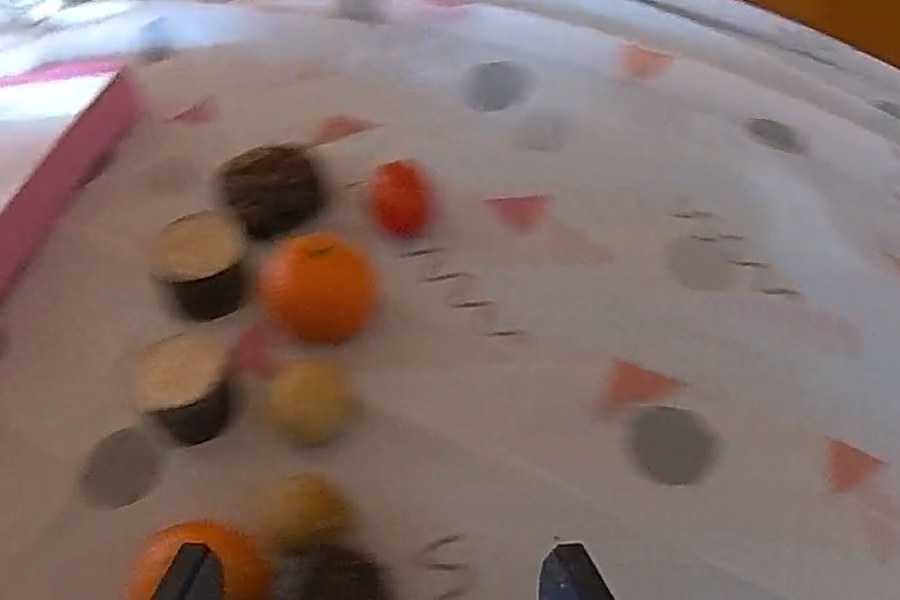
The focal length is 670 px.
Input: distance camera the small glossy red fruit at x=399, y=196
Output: 25.6 centimetres.
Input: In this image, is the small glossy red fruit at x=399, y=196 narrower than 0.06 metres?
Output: Yep.
